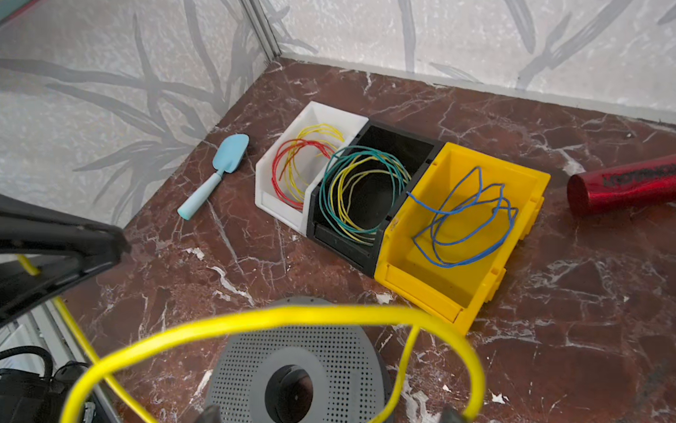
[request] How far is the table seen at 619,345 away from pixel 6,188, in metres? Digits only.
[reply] 0.907
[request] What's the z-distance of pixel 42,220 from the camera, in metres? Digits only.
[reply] 0.122
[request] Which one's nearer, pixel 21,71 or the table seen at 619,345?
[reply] table seen at 619,345
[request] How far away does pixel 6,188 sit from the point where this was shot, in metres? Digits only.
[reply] 0.541
